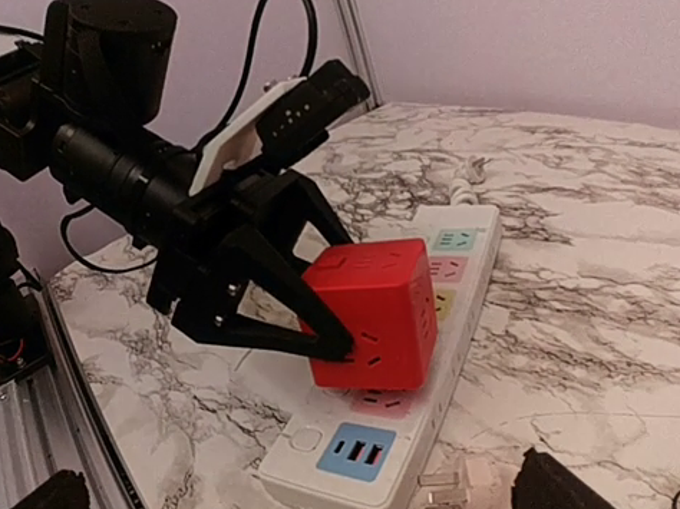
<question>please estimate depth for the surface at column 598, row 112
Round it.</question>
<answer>I'd say 26 inches.</answer>
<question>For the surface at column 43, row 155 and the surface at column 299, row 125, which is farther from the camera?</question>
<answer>The surface at column 43, row 155 is farther.</answer>
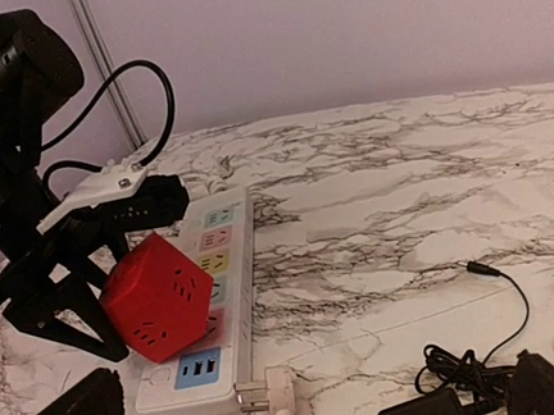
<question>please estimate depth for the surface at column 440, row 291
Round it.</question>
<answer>I'd say 12 inches.</answer>
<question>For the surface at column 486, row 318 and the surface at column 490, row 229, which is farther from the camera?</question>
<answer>The surface at column 490, row 229 is farther.</answer>
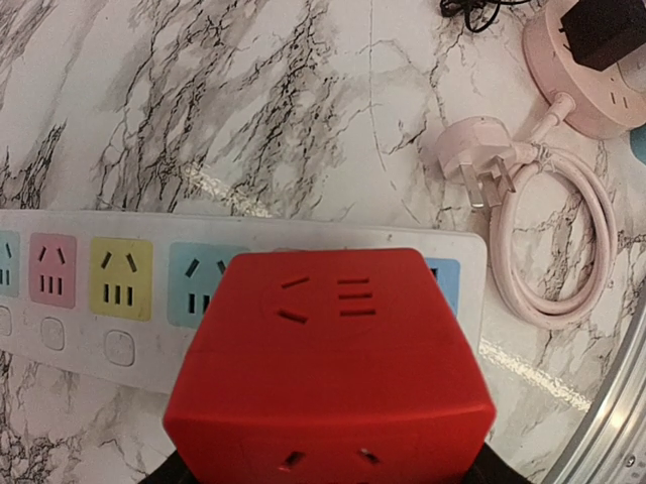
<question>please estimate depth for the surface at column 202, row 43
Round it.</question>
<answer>I'd say 6 inches.</answer>
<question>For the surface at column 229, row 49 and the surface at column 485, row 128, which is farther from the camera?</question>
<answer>The surface at column 229, row 49 is farther.</answer>
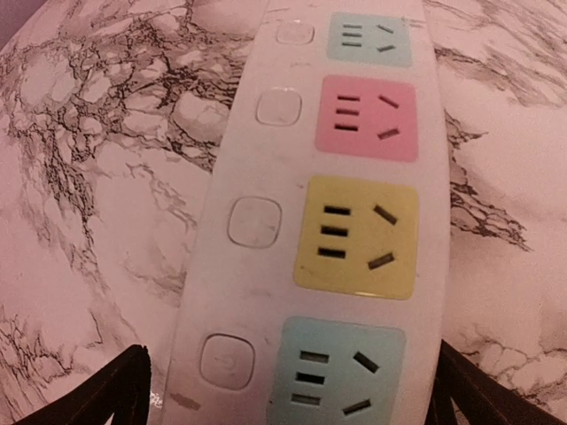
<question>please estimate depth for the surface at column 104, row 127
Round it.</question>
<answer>I'd say 6 inches.</answer>
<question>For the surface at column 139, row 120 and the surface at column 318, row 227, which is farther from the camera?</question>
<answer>The surface at column 139, row 120 is farther.</answer>
